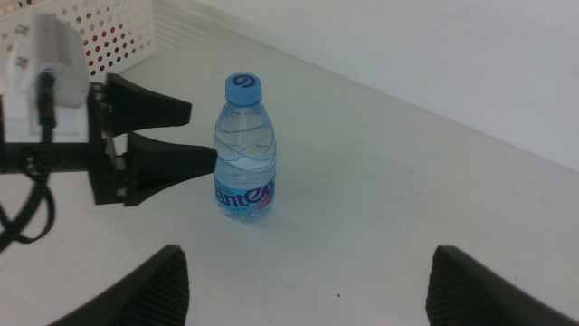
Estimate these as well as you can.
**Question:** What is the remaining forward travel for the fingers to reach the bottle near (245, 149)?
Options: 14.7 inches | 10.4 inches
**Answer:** 10.4 inches

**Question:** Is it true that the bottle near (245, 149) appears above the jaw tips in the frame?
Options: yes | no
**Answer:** yes

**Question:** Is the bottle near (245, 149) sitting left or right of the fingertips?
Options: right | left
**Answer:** left

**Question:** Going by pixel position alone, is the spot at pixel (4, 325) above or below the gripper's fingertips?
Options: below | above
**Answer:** below

